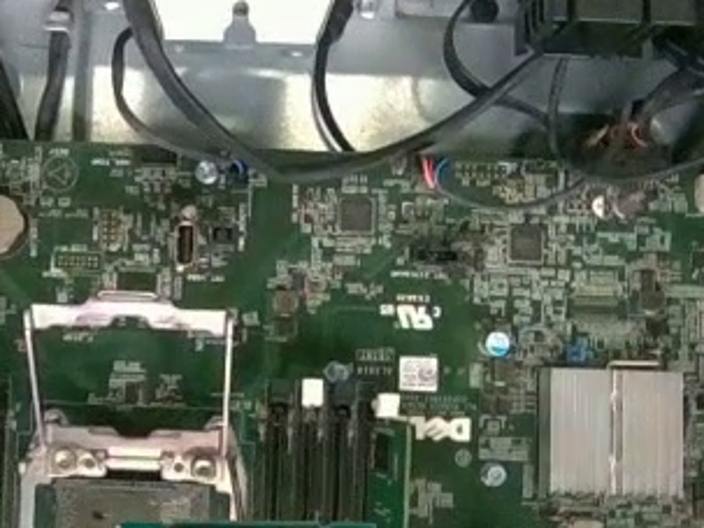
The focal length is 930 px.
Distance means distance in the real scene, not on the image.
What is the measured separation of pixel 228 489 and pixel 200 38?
0.148m

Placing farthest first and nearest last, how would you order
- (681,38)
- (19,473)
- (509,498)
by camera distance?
(509,498)
(19,473)
(681,38)

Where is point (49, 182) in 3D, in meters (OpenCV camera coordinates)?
(-0.103, -0.028, 0.305)

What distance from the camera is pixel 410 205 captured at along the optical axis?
324mm

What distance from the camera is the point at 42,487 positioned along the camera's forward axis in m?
0.292

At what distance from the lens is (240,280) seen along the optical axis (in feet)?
1.024

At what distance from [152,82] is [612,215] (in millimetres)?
166

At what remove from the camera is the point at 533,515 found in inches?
12.58

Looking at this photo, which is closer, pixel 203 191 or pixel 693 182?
pixel 203 191

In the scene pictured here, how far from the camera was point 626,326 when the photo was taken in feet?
1.085

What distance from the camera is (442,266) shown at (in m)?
0.323

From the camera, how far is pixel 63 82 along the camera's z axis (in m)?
0.324

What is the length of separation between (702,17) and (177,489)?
8.13 inches

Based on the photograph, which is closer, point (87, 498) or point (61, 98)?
point (87, 498)

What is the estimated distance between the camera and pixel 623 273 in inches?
13.09

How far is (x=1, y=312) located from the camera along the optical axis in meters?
0.298

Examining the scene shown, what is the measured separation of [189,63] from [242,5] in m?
0.097

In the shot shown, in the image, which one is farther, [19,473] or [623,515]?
[623,515]

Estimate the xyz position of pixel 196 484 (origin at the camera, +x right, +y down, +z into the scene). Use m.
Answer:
(-0.051, 0.073, 0.298)

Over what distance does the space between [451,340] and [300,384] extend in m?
0.055

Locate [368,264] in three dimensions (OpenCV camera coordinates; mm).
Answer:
(5, 0, 319)

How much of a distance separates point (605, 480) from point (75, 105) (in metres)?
0.221

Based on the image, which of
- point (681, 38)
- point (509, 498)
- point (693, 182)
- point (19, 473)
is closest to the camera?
point (681, 38)
